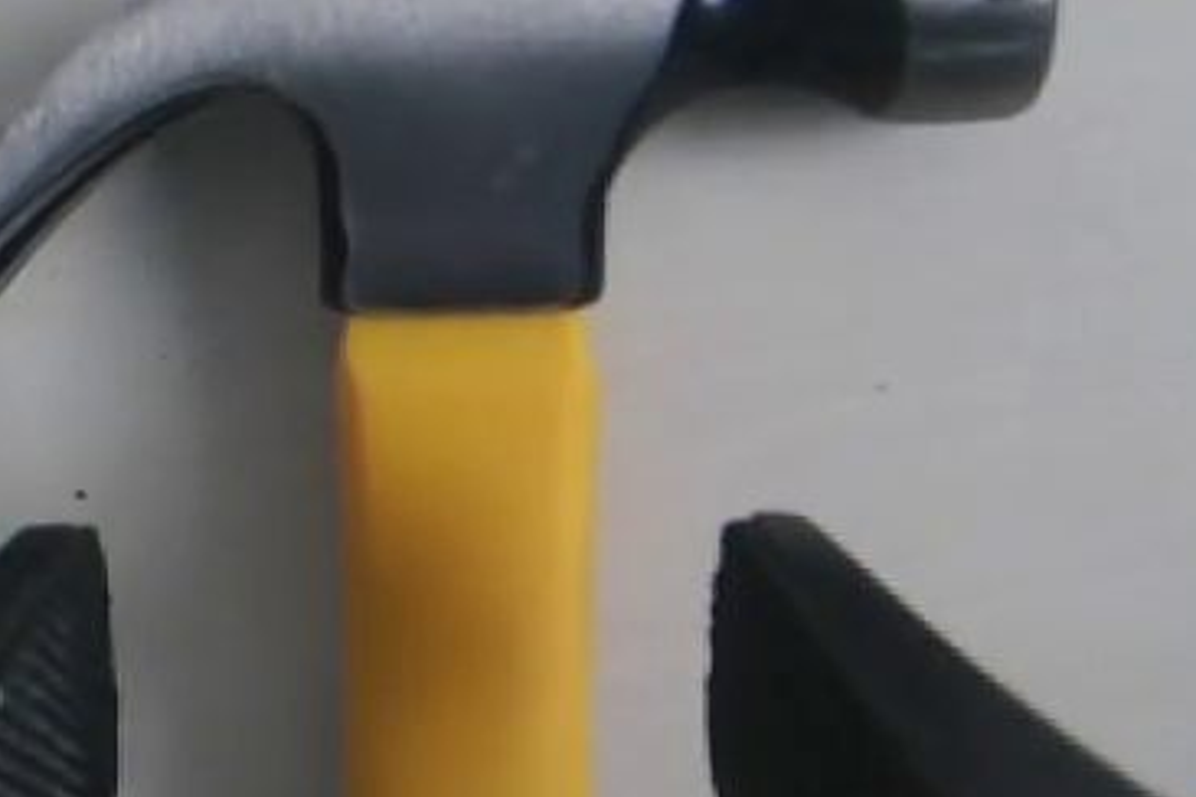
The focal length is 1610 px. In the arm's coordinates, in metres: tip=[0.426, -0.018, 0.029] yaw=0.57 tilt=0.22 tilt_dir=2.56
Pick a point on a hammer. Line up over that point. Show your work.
Hammer: pixel (465, 321)
Going straight down, the gripper lands at: (438, 503)
Offset right in the picture: about 0.002 m
Offset up in the picture: about 0.018 m
Picture right, in the arm's axes = (cos(yaw), sin(yaw)) = (cos(0.57), sin(0.57)) = (0.842, 0.540)
Picture up, in the arm's axes = (-sin(yaw), cos(yaw)) = (-0.540, 0.842)
Move = offset right * picture right + offset up * picture up = 0.002 * (0.842, 0.540) + 0.018 * (-0.540, 0.842) = (-0.008, 0.016) m
New position = tip + move = (0.426, -0.018) + (-0.008, 0.016) = (0.418, -0.002) m
Distance to move = sqrt((-0.008)^2 + 0.016^2) = 0.018 m
Lined up before moving (within 0.02 m)? 0.018 < 0.02, so yes
